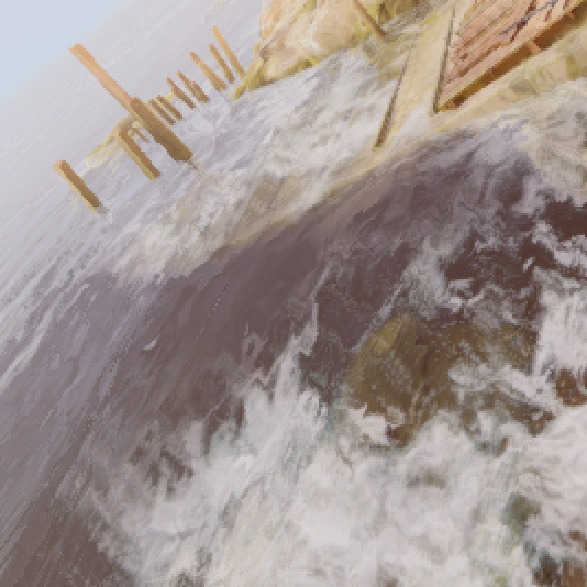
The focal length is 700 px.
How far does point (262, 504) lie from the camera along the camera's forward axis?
1016 cm

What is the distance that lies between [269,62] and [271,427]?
16881 mm

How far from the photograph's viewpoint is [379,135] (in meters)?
14.6

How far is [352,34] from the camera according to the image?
2207cm

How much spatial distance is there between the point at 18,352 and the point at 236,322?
1234 cm

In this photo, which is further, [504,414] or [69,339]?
[69,339]

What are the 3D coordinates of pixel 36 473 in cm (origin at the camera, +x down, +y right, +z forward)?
(376, -542, 1715)

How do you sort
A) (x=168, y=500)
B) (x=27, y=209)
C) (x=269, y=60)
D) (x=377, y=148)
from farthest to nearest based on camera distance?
(x=27, y=209) → (x=269, y=60) → (x=377, y=148) → (x=168, y=500)

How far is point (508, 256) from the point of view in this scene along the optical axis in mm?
10171

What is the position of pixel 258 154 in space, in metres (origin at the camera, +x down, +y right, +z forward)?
(-4.14, -0.95, 20.67)

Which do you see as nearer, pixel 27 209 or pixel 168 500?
pixel 168 500

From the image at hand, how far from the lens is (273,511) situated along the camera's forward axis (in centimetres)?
988

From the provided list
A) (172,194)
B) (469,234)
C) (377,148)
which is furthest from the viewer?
(172,194)

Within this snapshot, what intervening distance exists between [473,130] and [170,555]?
8.49 meters

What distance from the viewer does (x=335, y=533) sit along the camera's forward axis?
27.4 feet

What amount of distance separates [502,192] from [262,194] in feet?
25.5

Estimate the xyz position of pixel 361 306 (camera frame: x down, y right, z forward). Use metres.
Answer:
(0.18, 1.25, 12.40)

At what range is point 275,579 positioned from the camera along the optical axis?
8.68 m

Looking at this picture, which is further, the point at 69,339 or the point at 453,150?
the point at 69,339

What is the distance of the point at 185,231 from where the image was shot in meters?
20.2

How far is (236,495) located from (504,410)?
454 cm

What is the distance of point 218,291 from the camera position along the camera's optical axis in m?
17.5

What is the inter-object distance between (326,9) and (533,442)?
1859 centimetres
